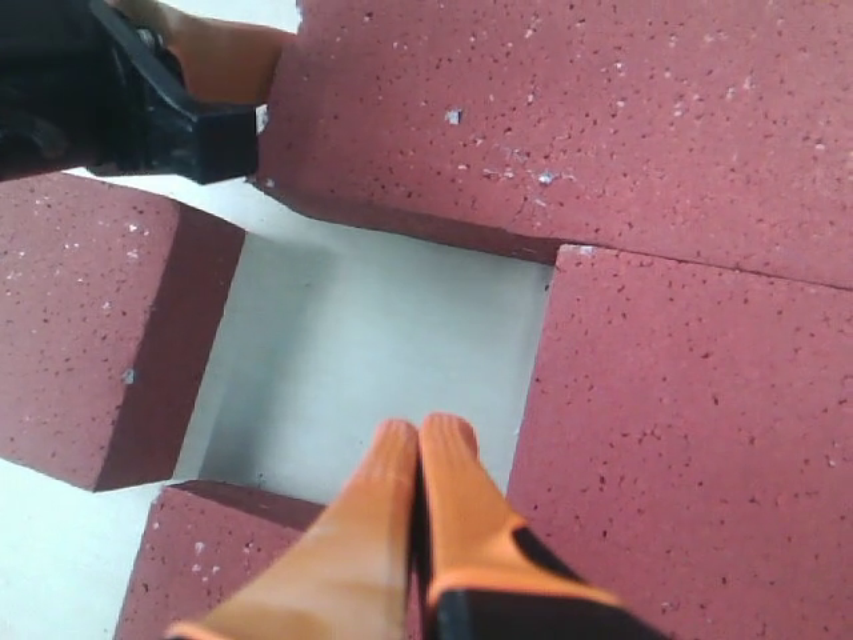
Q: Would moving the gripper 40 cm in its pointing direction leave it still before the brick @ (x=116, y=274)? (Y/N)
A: N
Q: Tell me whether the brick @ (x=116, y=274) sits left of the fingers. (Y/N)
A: Y
